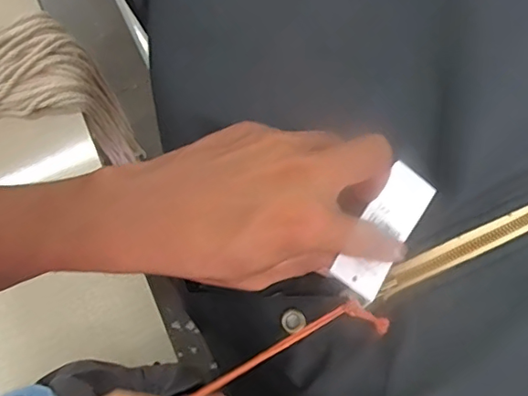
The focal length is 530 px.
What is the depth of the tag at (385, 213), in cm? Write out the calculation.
Endpoints: (417, 173), (349, 288)
True size ≈ 8.1 cm
Size in pixels = √((417 - 349)² + (288 - 173)²) = 134 px
Distance from the camera = focal length × true size / size in pixels = 530 × 8.1 / 134 = 32.0 cm
